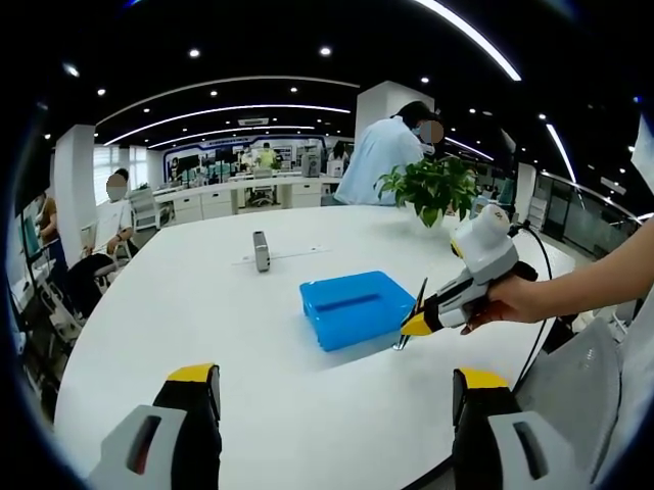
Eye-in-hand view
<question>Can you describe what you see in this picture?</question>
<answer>A person's hand holds a white, black and yellow gripper beside a blue container on a white table, with a leafy plant and people in an office behind.</answer>
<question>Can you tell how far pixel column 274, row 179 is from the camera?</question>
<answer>Close to 112.5 inches.</answer>
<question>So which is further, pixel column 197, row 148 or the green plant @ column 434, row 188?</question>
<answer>I'd go with pixel column 197, row 148.</answer>
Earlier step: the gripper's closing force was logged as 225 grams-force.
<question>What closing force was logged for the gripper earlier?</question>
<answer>225 grams-force</answer>
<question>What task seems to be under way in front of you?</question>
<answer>Handling an item with a hand-held gripper</answer>
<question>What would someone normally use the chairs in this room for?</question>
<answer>They are normally used for sitting on.</answer>
